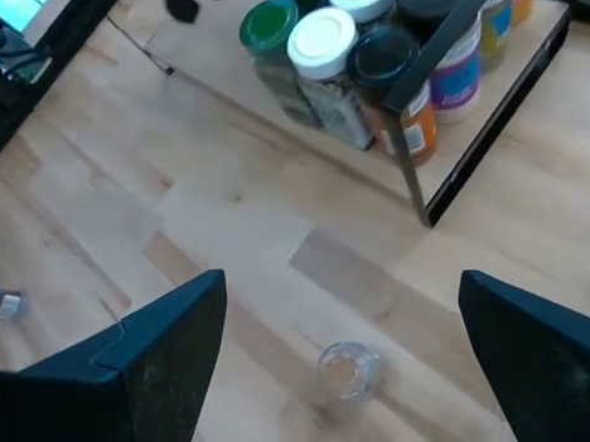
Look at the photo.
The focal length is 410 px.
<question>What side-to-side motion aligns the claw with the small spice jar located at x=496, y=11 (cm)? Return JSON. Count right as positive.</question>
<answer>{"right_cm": 11.3}</answer>
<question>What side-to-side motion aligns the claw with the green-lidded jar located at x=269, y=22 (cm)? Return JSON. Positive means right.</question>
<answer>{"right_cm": -3.7}</answer>
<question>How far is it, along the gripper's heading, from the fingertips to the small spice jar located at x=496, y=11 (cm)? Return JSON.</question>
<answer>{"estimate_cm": 20.0}</answer>
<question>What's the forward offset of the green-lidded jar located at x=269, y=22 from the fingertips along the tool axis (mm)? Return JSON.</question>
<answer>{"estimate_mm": 209}</answer>
